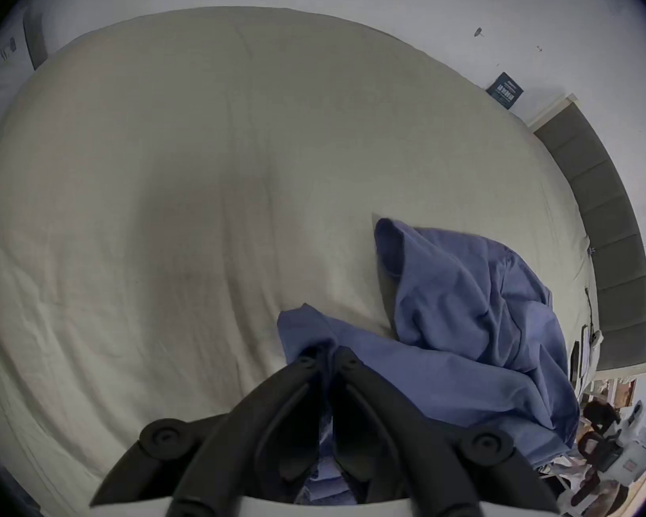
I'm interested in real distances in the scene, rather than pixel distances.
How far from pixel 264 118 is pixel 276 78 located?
0.08 metres

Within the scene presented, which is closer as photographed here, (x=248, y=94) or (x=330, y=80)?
(x=248, y=94)

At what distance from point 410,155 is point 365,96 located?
10.9 centimetres

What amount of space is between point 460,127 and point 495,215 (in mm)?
183

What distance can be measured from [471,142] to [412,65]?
0.26 metres

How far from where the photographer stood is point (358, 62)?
11.41 inches

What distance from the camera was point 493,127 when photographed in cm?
39.7

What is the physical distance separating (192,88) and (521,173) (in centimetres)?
64.1

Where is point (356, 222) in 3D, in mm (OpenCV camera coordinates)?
(29, -31, 193)

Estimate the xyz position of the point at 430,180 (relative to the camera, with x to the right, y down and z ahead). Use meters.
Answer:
(0.126, -0.091, 0.233)

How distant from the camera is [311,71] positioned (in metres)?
0.24

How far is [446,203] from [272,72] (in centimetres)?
27.3

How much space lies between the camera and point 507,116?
0.55m

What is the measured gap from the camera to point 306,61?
0.811 feet

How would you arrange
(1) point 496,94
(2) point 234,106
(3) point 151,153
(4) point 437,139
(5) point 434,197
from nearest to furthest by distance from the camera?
1. (3) point 151,153
2. (2) point 234,106
3. (5) point 434,197
4. (4) point 437,139
5. (1) point 496,94

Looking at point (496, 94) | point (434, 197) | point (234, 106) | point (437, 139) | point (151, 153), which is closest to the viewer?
point (151, 153)

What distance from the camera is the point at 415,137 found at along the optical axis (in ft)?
0.82

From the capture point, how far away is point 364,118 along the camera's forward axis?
23.2 centimetres

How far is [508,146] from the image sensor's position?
1.271 feet

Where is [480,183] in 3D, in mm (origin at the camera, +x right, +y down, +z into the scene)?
(235, -112, 271)

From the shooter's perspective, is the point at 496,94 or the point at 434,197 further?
the point at 496,94

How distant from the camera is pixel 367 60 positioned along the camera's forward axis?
303 mm

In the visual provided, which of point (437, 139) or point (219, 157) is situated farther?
point (437, 139)
